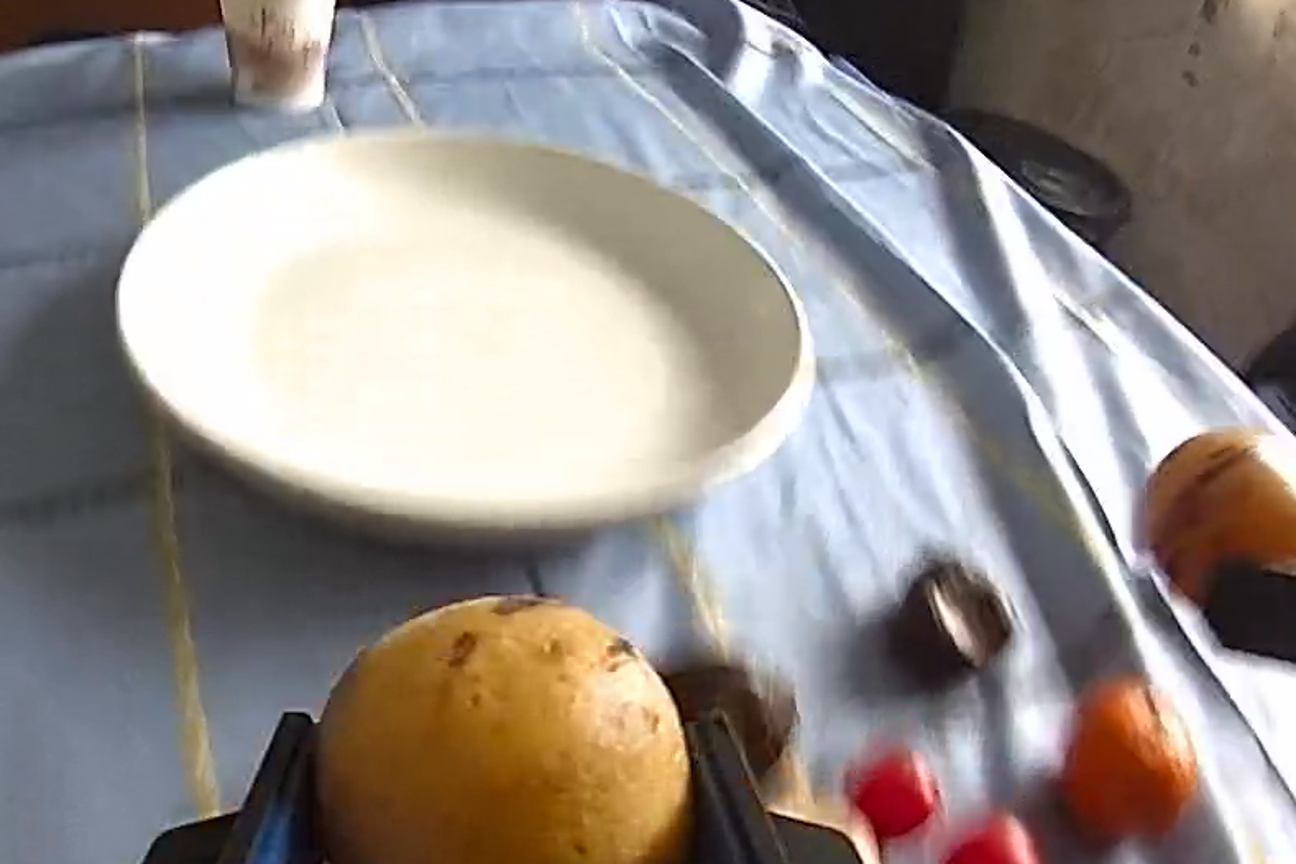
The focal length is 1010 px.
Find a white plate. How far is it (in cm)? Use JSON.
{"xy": [427, 332], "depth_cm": 39.1}
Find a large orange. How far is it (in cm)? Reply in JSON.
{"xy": [1239, 488], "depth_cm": 14.9}
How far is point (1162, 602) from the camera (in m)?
0.323
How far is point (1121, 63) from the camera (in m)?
1.314
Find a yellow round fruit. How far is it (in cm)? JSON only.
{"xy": [500, 762], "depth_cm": 9.8}
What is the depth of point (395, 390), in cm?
36.5
